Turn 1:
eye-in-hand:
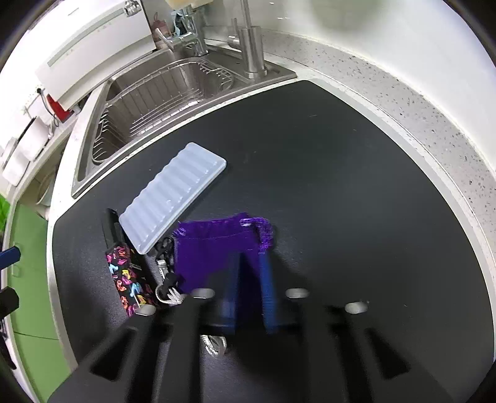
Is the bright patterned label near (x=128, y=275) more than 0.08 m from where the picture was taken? yes
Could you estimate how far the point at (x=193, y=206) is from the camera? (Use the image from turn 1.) 0.155 m
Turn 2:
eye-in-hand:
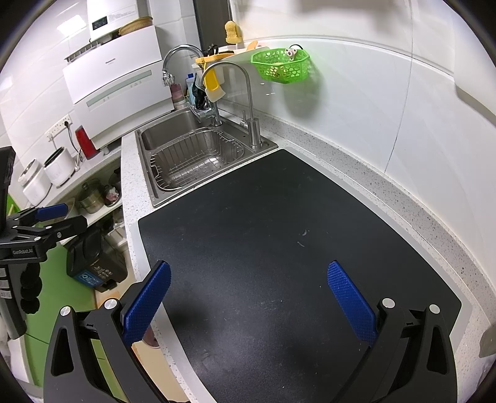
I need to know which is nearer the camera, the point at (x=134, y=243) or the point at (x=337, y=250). the point at (x=337, y=250)
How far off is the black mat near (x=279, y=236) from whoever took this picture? 0.349 m
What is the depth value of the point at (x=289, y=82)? 0.359 m
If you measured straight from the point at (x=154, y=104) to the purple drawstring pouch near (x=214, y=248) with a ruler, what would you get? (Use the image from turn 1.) 0.515 m
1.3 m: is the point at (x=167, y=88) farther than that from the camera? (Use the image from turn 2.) no
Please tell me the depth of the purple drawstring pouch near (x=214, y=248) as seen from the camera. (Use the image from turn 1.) 0.130 m
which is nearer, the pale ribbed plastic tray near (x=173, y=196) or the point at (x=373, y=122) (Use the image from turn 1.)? the pale ribbed plastic tray near (x=173, y=196)
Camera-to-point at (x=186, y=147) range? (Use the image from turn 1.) 0.170 m
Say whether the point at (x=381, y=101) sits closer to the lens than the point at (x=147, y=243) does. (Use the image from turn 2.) yes
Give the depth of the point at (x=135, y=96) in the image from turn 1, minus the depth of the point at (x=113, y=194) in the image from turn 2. -0.709 m
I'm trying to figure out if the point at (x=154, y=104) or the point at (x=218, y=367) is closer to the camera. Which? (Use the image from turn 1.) the point at (x=218, y=367)
